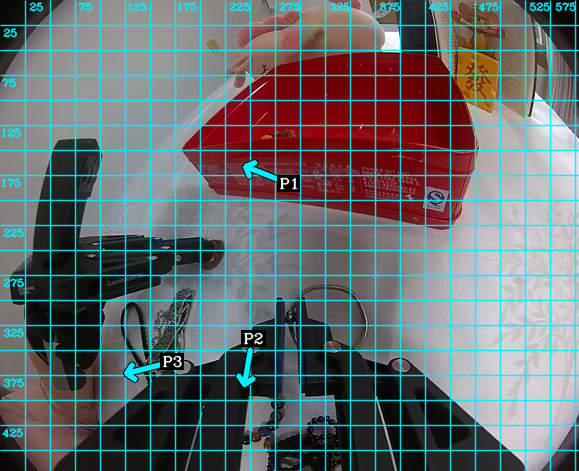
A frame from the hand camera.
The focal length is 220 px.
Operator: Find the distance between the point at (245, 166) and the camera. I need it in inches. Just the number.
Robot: 6.8
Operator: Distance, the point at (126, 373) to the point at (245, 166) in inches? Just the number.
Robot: 9.7
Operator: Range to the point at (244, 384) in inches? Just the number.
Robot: 2.5
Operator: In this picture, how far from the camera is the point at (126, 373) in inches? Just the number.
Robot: 6.5
